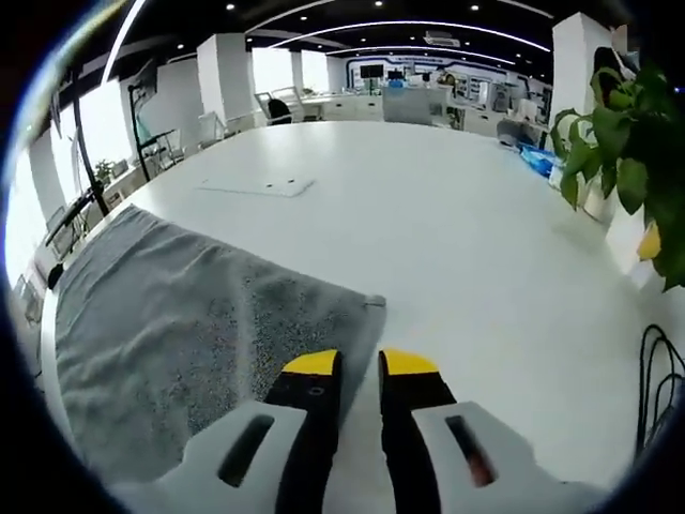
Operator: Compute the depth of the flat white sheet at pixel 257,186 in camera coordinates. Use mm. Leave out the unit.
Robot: 323
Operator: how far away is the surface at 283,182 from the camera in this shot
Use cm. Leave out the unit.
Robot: 32.3
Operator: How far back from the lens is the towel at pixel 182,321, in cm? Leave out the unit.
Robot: 14.0
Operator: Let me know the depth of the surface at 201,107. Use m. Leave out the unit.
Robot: 3.273
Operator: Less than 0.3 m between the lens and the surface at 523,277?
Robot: Yes.
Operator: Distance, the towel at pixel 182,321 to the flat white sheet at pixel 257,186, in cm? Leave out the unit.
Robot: 24.2
